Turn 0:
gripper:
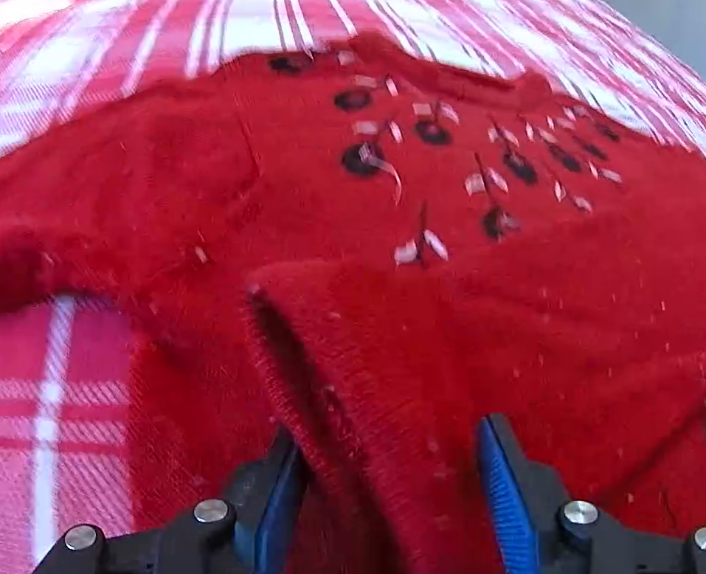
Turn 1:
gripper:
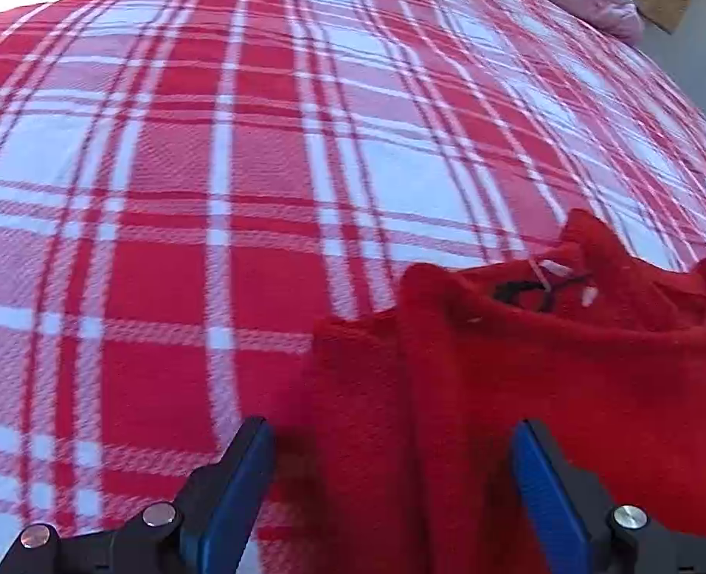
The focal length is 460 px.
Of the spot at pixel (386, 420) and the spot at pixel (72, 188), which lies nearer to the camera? spot at pixel (386, 420)
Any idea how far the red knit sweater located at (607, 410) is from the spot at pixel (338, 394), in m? 0.098
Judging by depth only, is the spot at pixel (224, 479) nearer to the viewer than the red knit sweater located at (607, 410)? Yes.
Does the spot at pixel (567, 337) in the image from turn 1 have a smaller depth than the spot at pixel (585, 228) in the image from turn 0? Yes.
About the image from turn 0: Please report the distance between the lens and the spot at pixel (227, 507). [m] 0.077
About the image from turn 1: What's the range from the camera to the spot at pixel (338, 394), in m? 0.120
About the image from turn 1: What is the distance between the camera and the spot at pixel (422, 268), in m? 0.137
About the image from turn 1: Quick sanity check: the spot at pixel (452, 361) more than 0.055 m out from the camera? Yes.
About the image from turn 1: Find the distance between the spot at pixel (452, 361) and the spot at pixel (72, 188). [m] 0.153
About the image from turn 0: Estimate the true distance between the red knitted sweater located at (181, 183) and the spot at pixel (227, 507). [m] 0.150
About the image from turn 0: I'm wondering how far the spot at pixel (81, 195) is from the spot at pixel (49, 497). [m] 0.132
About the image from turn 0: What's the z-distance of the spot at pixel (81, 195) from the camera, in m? 0.179
